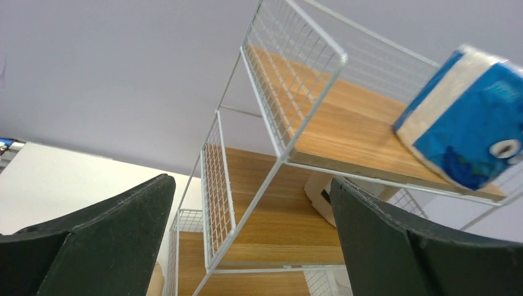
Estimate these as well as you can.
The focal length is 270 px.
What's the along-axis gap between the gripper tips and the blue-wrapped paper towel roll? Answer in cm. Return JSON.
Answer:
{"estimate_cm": 8.9}
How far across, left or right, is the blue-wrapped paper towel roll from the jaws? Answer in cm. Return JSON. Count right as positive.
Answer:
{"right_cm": 18.3}
